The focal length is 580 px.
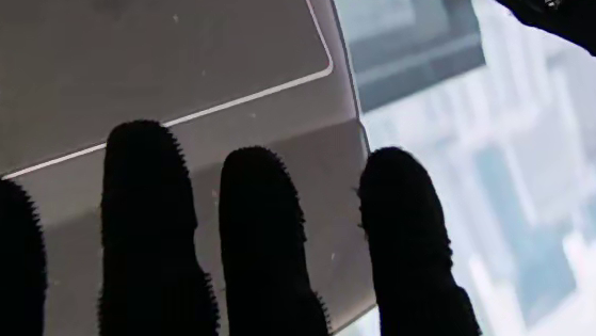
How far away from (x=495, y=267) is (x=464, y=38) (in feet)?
0.83

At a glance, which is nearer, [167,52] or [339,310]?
[167,52]

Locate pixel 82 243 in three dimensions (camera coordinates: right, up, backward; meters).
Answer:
(-0.154, -0.053, -0.430)

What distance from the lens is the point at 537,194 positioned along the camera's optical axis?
67.4 cm

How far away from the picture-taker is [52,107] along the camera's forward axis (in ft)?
1.37

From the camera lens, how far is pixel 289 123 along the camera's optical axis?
0.51 metres

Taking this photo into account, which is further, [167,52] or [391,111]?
[391,111]

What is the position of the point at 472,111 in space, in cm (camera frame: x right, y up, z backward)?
(19.2, 6.2, -62.7)

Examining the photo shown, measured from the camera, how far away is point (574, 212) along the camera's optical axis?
703 mm

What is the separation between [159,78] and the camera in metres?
0.45

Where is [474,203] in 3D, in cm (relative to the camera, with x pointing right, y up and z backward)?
(19.2, -3.7, -62.7)

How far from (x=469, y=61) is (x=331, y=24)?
0.598 ft

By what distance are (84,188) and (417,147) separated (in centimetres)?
31.9

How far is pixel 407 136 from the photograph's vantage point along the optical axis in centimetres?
58.1

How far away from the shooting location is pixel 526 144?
0.67m

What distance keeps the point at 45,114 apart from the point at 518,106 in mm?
499

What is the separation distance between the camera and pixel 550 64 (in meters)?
0.69

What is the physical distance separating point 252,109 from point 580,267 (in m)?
0.47

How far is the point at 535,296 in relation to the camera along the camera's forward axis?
2.187ft

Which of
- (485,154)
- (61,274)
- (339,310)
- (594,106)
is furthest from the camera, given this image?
(594,106)

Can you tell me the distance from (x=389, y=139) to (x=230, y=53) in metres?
0.18

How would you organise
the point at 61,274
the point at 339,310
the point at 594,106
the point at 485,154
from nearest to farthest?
the point at 61,274, the point at 339,310, the point at 485,154, the point at 594,106

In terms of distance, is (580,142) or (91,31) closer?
(91,31)
